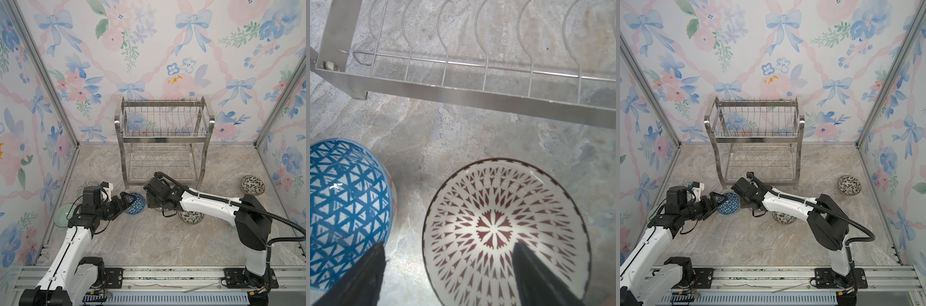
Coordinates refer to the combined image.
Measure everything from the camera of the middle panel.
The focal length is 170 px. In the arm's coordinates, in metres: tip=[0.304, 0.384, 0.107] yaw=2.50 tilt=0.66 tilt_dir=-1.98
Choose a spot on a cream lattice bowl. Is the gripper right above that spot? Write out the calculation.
Cream lattice bowl: pixel (503, 227)
Where the gripper would land: (460, 221)
Offset right in the image ≈ 0.041 m
Offset up in the image ≈ -0.005 m
Image right, in the arm's axes = (cos(yaw), sin(yaw)) = (cos(2.50), sin(2.50)) = (-0.801, 0.598)
Image up, in the arm's axes = (-sin(yaw), cos(yaw)) = (-0.598, -0.801)
Move = offset right × image right + offset up × image up = 0.041 × (-0.801, 0.598) + (-0.005) × (-0.598, -0.801) = (-0.030, 0.029) m
Target = tip + move = (0.304, 0.384) + (-0.030, 0.029) = (0.274, 0.413) m
Length of the move = √((-0.030)² + 0.029²) = 0.042 m
Lined up (within 0.02 m)? 0.042 ≥ 0.02, so no
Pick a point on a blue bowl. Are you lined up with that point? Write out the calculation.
Blue bowl: pixel (328, 212)
Where the gripper would land: (460, 221)
Offset right in the image ≈ -0.148 m
Offset up in the image ≈ 0.006 m
Image right, in the arm's axes = (cos(yaw), sin(yaw)) = (cos(2.50), sin(2.50)) = (-0.801, 0.598)
Image up, in the arm's axes = (-sin(yaw), cos(yaw)) = (-0.598, -0.801)
Move = offset right × image right + offset up × image up = -0.148 × (-0.801, 0.598) + 0.006 × (-0.598, -0.801) = (0.115, -0.093) m
Target = tip + move = (0.304, 0.384) + (0.115, -0.093) = (0.419, 0.291) m
Length of the move = √(0.115² + (-0.093)²) = 0.148 m
Lined up (within 0.02 m)? 0.148 ≥ 0.02, so no
